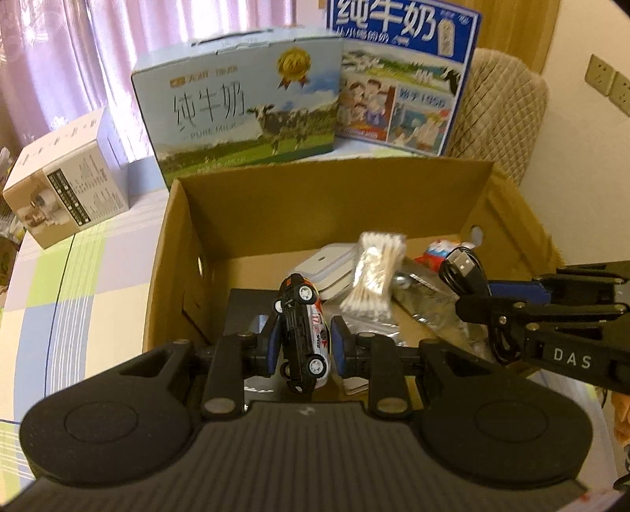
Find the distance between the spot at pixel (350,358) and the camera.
Around 3.9 inches
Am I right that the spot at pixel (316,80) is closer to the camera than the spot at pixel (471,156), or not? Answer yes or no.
Yes
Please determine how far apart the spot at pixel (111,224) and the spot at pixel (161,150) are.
Around 5.6 inches
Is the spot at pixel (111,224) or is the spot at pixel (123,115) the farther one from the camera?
The spot at pixel (123,115)
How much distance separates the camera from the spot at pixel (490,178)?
Around 10.9 inches
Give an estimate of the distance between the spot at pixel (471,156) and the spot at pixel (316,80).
Around 17.1 inches
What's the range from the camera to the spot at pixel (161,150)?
Around 13.3 inches
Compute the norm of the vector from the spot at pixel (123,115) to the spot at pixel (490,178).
Around 54.6 inches
